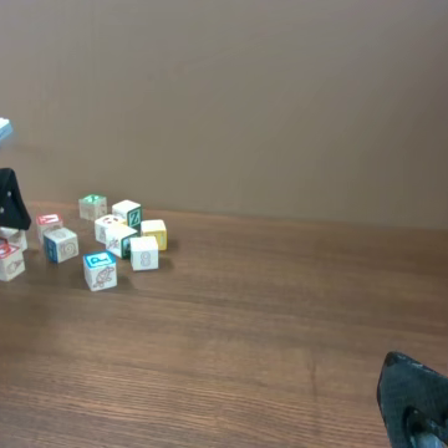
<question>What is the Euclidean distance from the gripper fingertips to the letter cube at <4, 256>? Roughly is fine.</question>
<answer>40 cm</answer>
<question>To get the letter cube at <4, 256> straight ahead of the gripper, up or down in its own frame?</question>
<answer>down</answer>
